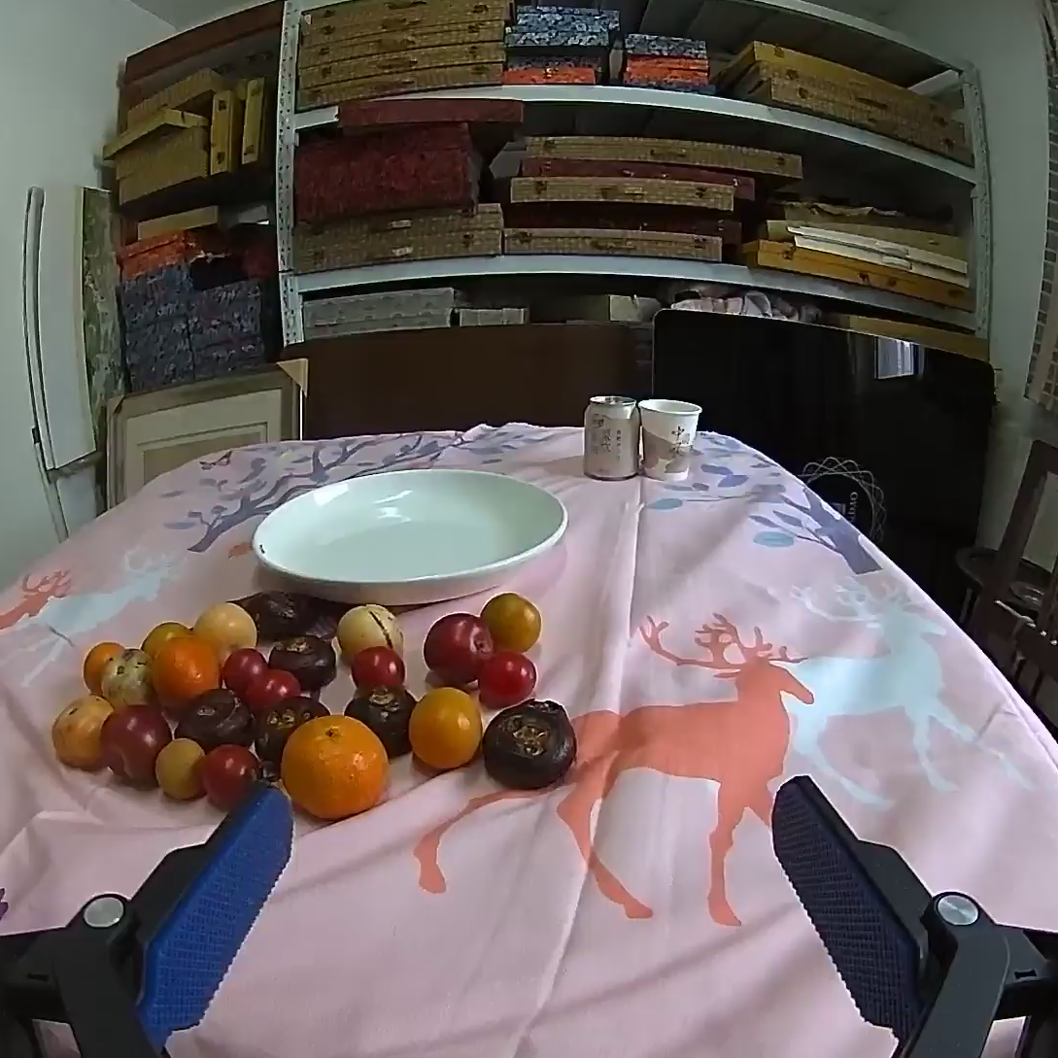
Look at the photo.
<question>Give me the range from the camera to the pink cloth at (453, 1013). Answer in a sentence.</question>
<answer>The distance between the lens and the pink cloth at (453, 1013) is 15.6 cm.</answer>
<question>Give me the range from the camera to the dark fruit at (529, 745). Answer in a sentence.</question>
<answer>The distance between the lens and the dark fruit at (529, 745) is 26.5 cm.</answer>
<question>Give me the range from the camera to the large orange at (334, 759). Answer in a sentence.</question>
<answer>The distance between the lens and the large orange at (334, 759) is 23.3 cm.</answer>
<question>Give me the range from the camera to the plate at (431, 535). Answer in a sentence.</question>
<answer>The distance between the lens and the plate at (431, 535) is 51.7 cm.</answer>
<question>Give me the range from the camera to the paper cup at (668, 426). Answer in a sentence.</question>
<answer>The distance between the lens and the paper cup at (668, 426) is 63.6 cm.</answer>
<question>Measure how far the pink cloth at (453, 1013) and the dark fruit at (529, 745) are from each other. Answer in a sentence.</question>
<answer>From the pink cloth at (453, 1013) to the dark fruit at (529, 745) it is 12.9 cm.</answer>
